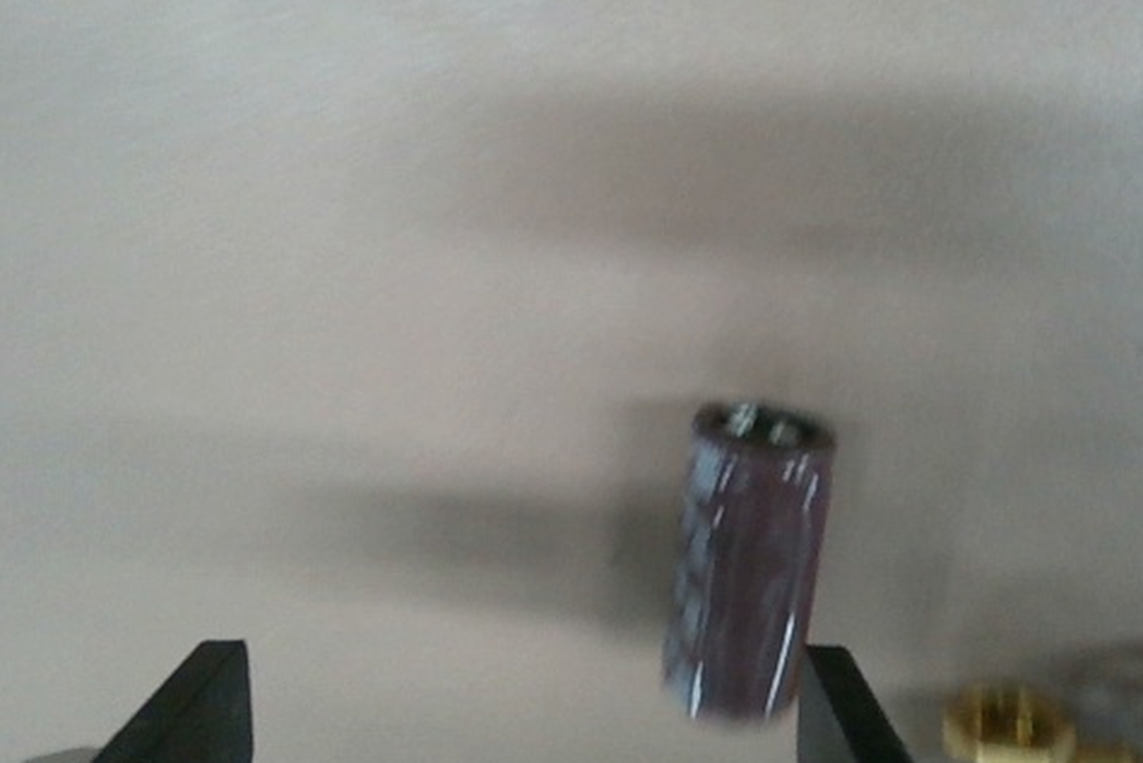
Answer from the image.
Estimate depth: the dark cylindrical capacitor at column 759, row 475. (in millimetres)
185 mm.

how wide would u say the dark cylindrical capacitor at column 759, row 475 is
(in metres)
0.029 m.

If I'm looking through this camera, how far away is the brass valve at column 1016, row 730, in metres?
0.203 m.

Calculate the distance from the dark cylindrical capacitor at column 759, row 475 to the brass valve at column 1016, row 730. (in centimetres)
8.6 cm.

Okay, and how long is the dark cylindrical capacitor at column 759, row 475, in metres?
0.066 m.

